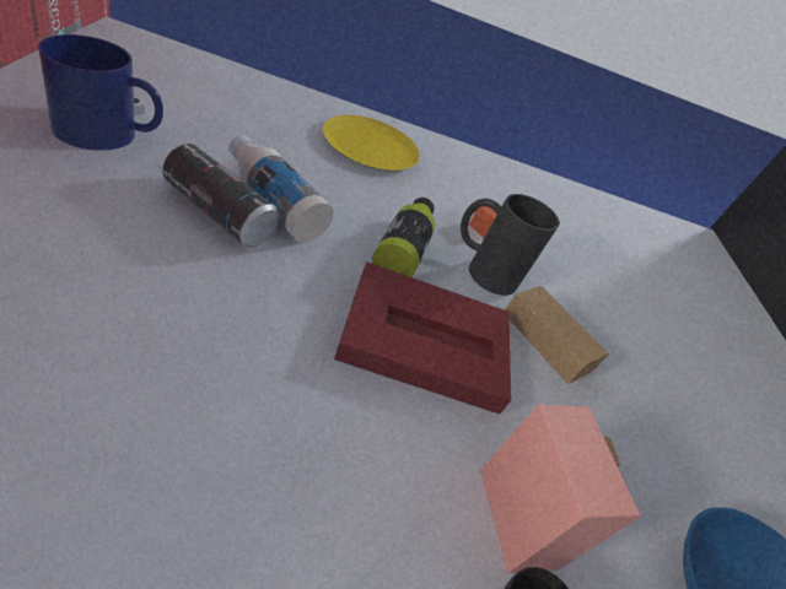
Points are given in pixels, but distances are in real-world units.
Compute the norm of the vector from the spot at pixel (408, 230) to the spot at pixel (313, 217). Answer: Approximately 107 mm.
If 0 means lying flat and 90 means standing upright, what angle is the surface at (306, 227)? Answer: Approximately 90°.
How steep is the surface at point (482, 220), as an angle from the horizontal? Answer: Approximately 89°.
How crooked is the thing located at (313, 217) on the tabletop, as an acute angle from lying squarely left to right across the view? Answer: Approximately 48°.
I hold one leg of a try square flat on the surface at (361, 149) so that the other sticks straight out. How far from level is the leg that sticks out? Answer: Approximately 90°.
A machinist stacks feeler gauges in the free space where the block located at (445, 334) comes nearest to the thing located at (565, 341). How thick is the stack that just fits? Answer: Approximately 20 mm.
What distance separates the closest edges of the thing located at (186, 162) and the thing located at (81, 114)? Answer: Approximately 63 mm.
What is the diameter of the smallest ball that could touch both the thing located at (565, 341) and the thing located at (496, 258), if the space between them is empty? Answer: Approximately 21 mm.
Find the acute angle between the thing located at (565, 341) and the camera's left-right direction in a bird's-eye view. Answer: Approximately 56°.
